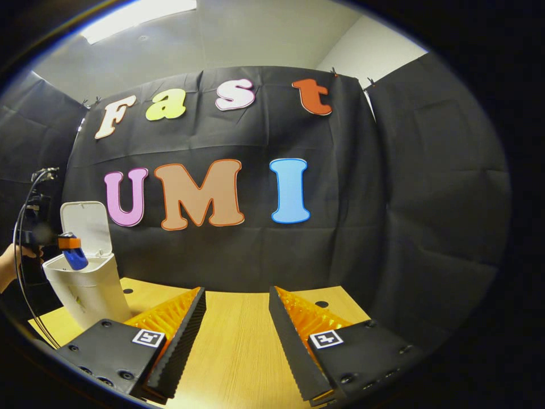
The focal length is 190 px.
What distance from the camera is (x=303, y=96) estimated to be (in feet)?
2.501

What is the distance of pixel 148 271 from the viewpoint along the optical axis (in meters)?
0.689

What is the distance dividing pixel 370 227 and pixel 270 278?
515mm

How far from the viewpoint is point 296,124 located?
745 millimetres

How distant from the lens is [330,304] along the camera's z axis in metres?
0.620

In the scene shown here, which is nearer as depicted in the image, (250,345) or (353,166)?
(250,345)

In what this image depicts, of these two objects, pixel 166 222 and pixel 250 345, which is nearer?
pixel 250 345

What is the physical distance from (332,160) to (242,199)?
1.387 ft

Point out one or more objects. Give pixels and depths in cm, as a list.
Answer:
- tabletop (229, 352): 34.1 cm

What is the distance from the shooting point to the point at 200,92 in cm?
73.7

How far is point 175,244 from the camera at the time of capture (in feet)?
2.309

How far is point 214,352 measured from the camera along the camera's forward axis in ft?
1.088

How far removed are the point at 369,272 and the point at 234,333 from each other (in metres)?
0.680

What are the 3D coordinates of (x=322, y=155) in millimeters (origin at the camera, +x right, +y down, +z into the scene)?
(217, -236, 755)

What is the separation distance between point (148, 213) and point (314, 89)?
1.054m

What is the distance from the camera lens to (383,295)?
707 millimetres

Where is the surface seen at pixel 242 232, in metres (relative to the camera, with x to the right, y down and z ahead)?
(-0.118, 0.122, 0.727)

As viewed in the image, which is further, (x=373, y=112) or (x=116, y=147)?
(x=373, y=112)
